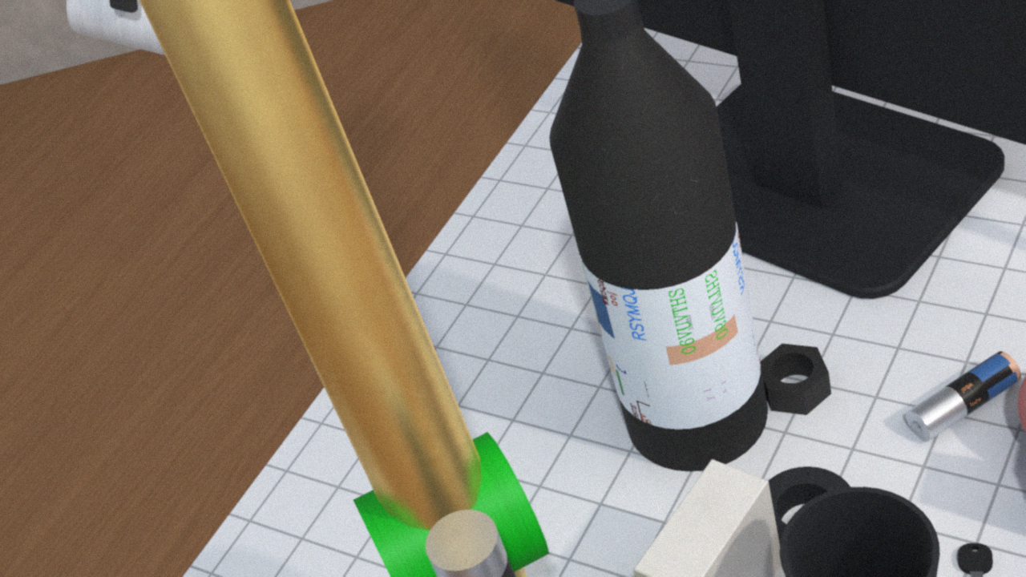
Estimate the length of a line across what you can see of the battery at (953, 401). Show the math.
Physical size ≈ 7.4 cm
Endpoints: (912, 429), (1014, 361)
Apparent size = √((1014 − 912)² + (429 − 361)²) = 123 px
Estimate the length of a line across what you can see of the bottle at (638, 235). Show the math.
Physical size ≈ 8.5 cm
Endpoints: (577, 246), (735, 218)
Apparent size = √((735 − 577)² + (246 − 218)²) = 160 px
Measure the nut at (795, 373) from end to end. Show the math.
Physical size ≈ 4.5 cm
Endpoints: (790, 344), (802, 414)
Apparent size = √((802 − 790)² + (414 − 344)²) = 71 px
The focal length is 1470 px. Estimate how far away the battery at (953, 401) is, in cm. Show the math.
Distance from the camera = focal length × physical size / apparent size = 1470 × 7.4 / 123 = 88.4 cm
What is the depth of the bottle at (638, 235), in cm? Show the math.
Distance from the camera = focal length × physical size / apparent size = 1470 × 8.5 / 160 = 78.1 cm
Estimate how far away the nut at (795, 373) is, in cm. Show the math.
Distance from the camera = focal length × physical size / apparent size = 1470 × 4.5 / 71 = 93.2 cm
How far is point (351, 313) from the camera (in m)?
0.597
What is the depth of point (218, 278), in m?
2.468
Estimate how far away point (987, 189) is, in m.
0.992
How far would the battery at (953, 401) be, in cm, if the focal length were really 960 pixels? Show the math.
Distance from the camera = focal length × physical size / apparent size = 960 × 7.4 / 123 = 57.8 cm
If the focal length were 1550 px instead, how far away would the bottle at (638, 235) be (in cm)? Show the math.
Distance from the camera = focal length × physical size / apparent size = 1550 × 8.5 / 160 = 82.3 cm
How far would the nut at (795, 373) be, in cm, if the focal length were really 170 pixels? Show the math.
Distance from the camera = focal length × physical size / apparent size = 170 × 4.5 / 71 = 10.8 cm
